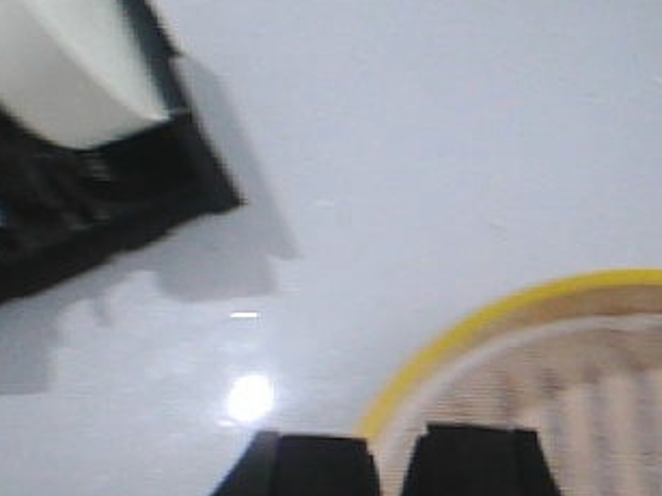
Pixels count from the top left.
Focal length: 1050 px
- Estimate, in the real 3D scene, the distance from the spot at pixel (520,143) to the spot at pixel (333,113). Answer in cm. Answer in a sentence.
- I'd say 10.1 cm.
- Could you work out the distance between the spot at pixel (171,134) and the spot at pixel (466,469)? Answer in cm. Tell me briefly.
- Roughly 43.0 cm in a straight line.
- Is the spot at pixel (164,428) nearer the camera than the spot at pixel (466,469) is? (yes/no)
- No
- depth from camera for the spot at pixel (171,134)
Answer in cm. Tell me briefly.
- Maybe 52.0 cm.
